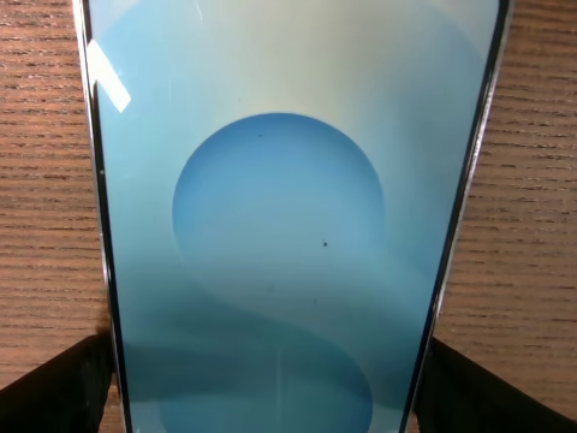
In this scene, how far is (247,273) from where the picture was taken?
7.9 centimetres

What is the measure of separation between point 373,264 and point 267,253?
22 mm

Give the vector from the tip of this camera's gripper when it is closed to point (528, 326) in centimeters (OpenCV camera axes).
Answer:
(6.7, -0.6, 0.6)

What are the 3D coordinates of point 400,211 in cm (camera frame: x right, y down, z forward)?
(2.2, -0.1, 7.8)

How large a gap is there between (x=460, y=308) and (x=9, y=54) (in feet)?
0.373

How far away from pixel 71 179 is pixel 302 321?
0.058 meters

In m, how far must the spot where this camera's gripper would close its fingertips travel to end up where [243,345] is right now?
0.011

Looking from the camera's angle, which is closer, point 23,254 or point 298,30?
point 298,30

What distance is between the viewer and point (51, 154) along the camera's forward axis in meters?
0.079

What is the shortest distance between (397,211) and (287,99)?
0.030 meters

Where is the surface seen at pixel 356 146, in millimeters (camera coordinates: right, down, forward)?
(12, -13, 72)

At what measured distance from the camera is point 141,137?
70 millimetres

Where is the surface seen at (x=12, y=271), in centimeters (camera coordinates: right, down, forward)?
(-6.5, 1.3, 8.8)

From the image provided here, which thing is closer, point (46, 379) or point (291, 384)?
point (46, 379)

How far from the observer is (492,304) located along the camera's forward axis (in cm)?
9.8

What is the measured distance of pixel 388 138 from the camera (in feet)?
0.239

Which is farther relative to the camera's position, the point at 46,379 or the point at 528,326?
the point at 528,326

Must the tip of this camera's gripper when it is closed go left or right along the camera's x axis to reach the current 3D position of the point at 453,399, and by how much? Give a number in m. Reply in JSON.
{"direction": "right", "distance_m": 0.040}

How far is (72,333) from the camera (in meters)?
0.094

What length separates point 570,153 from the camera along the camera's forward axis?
8.6 centimetres

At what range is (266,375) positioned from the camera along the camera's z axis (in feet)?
0.291

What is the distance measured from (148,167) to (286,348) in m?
0.048

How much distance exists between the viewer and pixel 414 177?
0.076m
